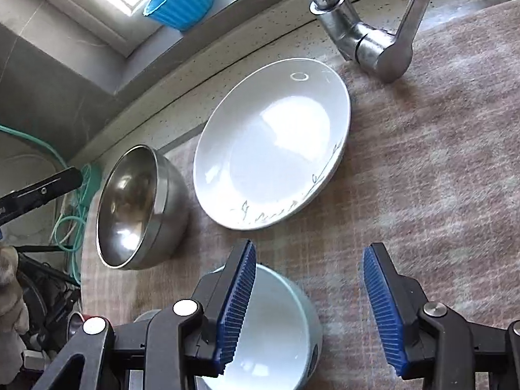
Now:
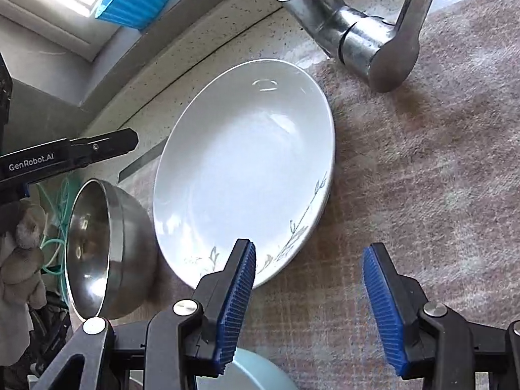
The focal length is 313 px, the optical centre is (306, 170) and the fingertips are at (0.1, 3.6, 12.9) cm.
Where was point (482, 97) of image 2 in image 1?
[457, 88]
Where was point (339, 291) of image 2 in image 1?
[349, 226]
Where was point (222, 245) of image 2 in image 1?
[252, 199]
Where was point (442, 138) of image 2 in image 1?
[427, 115]
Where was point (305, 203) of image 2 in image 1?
[325, 160]
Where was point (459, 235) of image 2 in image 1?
[440, 181]
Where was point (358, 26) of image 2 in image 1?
[370, 35]
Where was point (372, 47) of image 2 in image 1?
[378, 50]
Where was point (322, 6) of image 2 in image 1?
[344, 21]
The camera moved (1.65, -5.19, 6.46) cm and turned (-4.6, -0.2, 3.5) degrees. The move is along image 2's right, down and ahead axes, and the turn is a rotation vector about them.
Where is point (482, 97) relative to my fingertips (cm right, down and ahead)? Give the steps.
Same point in image 1: (457, 88)
Lens distortion: too large to triangulate
Depth ≈ 16.5 cm
Right of the camera ≈ 10.7 cm
Down from the camera ≈ -4.4 cm
Offset = (right, down, depth) - fingertips = (10.7, -4.4, 16.5) - (0.1, 3.6, 12.9) = (10.6, -8.0, 3.6) cm
Between the fingers? no
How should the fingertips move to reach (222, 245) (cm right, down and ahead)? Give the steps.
Same point in image 1: (252, 199)
Lens distortion: small
With the camera's turn undone = (252, 199) rotated by (4.6, 0.2, -3.5) degrees = (254, 177)
Disparity in y = 177 - 245 = -68 px
Pixels from centre = 177 - 170 = 7 px
Depth = (focal length · move down - pixels from centre · move ahead) / disparity = (313 · (-5.19) - 7 · 6.46) / (-68) = (-1624.47 - 45.22) / (-68) = -1669.69 / (-68) = 24.6 cm
Right of the camera ≈ -7.0 cm
Down from the camera ≈ 6.2 cm
Offset = (right, down, depth) - fingertips = (-7.0, 6.2, 24.6) - (0.1, 3.6, 12.9) = (-7.1, 2.6, 11.7) cm
Between the fingers? no
